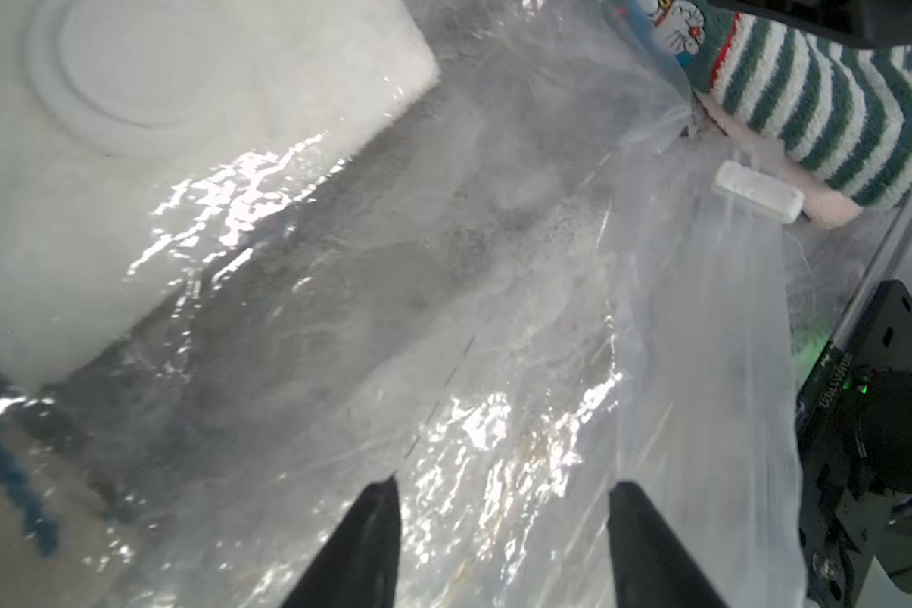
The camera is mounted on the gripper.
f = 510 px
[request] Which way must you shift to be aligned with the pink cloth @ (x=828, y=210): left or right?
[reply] right
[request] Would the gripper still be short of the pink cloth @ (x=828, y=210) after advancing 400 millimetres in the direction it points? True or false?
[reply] false
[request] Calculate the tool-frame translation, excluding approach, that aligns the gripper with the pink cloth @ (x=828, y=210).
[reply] right: 191 millimetres; down: 38 millimetres
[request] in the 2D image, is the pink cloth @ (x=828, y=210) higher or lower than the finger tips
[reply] higher
